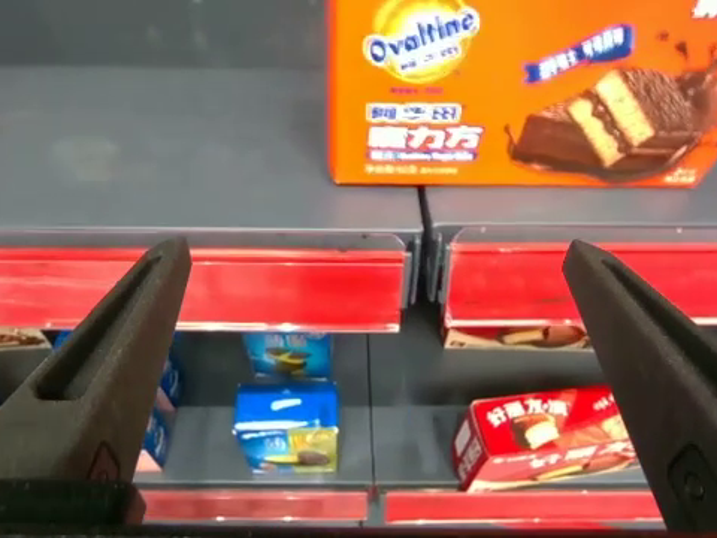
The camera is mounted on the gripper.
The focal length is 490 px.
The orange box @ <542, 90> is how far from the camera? 19.7 centimetres.
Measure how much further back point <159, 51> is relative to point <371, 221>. 8.8 centimetres.
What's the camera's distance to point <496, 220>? 22.0 centimetres.
